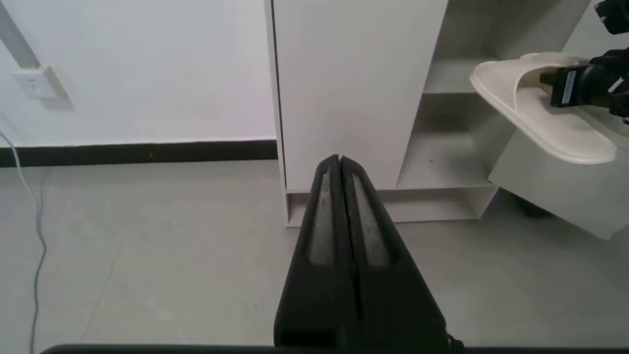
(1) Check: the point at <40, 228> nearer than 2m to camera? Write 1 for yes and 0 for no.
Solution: 1
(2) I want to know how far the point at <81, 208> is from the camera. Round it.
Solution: 0.91m
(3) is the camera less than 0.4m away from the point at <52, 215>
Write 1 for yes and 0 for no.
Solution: 0
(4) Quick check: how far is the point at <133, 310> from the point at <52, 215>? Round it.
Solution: 0.41m
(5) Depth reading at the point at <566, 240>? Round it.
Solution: 0.90m
